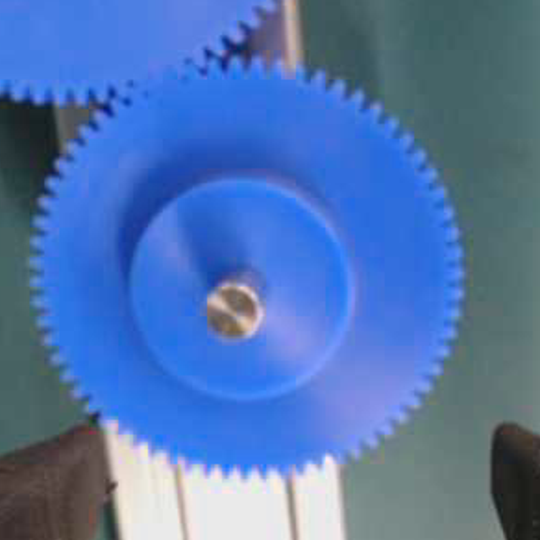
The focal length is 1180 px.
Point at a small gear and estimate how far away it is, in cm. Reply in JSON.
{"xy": [250, 252], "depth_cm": 26.1}
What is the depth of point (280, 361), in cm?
26.9
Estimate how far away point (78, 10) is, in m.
0.259
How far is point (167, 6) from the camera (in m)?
0.258
